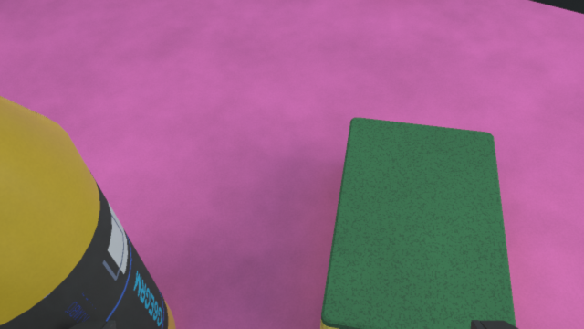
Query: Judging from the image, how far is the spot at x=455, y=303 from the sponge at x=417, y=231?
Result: ~3.2cm
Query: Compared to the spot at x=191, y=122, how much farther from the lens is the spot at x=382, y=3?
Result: ~7.8cm
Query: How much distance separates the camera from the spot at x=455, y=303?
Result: ~16.9cm
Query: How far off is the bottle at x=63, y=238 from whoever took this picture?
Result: ~10.9cm
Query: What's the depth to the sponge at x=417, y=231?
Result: ~18.9cm
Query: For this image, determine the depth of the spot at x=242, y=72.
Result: ~31.2cm
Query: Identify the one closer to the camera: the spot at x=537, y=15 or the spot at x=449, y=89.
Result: The spot at x=449, y=89
